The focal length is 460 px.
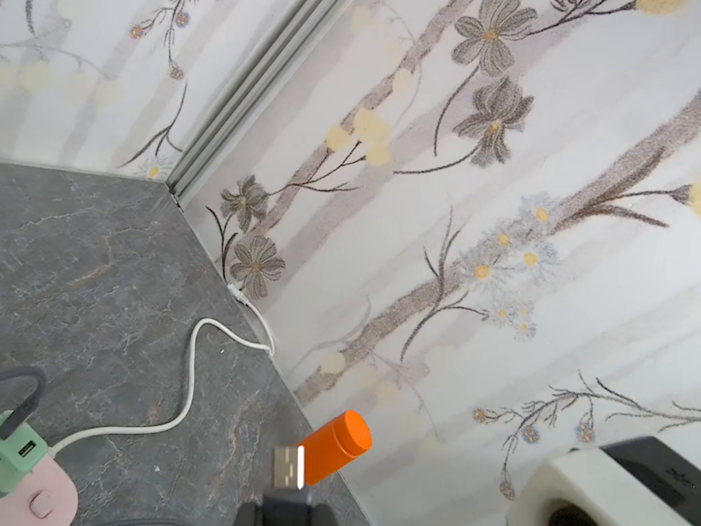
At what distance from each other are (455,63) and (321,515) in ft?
2.21

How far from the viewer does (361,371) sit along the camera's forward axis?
751 millimetres

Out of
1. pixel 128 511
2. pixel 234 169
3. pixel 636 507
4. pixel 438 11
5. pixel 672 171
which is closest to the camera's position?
pixel 636 507

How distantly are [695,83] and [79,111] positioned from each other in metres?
0.76

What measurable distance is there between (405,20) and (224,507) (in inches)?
25.82

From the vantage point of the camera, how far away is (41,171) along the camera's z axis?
21.55 inches

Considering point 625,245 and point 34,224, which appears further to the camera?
point 625,245

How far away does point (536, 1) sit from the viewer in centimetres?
63.3

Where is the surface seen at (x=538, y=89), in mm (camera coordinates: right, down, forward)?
(237, -210, 640)

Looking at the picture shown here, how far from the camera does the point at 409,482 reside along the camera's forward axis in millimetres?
736

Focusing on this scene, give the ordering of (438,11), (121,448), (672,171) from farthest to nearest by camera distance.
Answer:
(438,11) > (672,171) > (121,448)

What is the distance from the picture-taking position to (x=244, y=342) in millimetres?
682

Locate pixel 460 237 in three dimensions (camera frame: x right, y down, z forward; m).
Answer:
(0.152, -0.034, 0.688)

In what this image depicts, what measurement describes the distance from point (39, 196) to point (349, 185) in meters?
0.44

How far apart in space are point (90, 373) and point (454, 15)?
0.64 meters

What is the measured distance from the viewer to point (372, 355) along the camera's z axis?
2.436ft

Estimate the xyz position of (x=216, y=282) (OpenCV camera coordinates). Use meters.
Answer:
(-0.222, 0.030, 0.720)

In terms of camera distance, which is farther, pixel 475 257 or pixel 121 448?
pixel 475 257

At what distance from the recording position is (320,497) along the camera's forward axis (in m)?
0.62

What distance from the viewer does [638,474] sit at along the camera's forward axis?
0.444 feet

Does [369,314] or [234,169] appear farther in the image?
[234,169]

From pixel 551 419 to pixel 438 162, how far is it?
0.37m

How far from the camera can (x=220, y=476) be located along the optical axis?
0.50m
